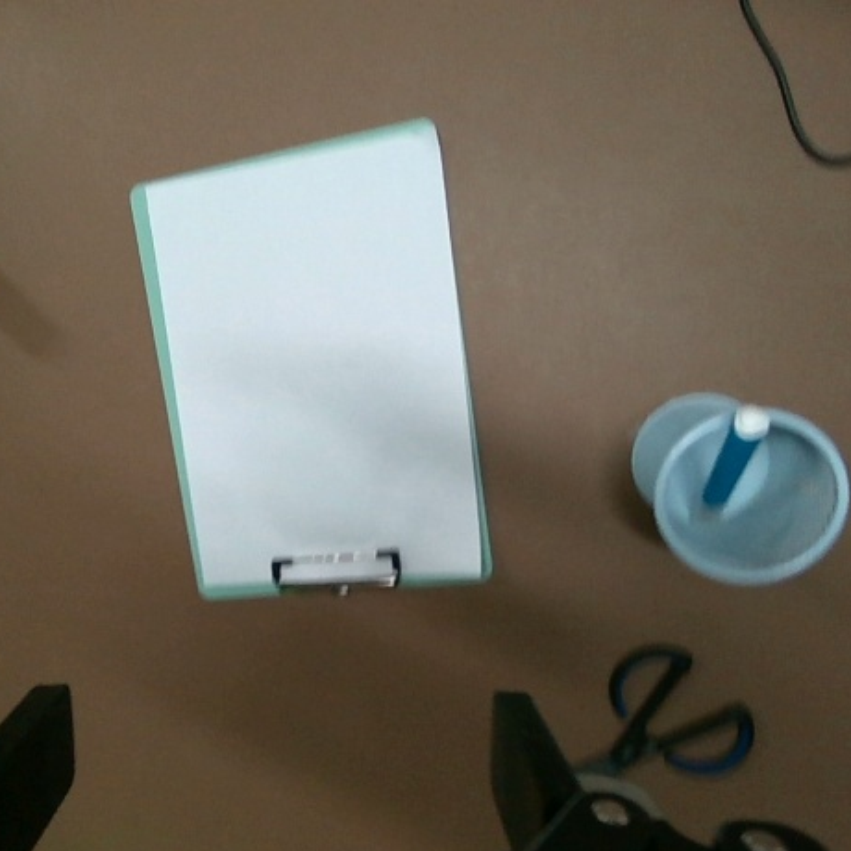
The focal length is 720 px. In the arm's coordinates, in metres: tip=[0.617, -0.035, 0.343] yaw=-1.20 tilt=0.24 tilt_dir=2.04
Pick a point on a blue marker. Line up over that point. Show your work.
Blue marker: pixel (733, 461)
Where the gripper would land: (431, 466)
Error right in the picture ≈ 0.162 m
Error up in the picture ≈ 0.021 m
Picture right, in the arm's axes = (cos(yaw), sin(yaw)) = (cos(-1.20), sin(-1.20)) = (0.362, -0.932)
Picture up, in the arm's axes = (-sin(yaw), cos(yaw)) = (0.932, 0.362)
Move = error right * picture right + error up * picture up = 0.162 * (0.362, -0.932) + 0.021 * (0.932, 0.362) = (0.078, -0.143) m
New position = tip + move = (0.617, -0.035) + (0.078, -0.143) = (0.695, -0.178) m
Distance to move = sqrt(0.078^2 + (-0.143)^2) = 0.163 m
Lined up to begin with (within 0.02 m)? 0.163 >= 0.02, so no
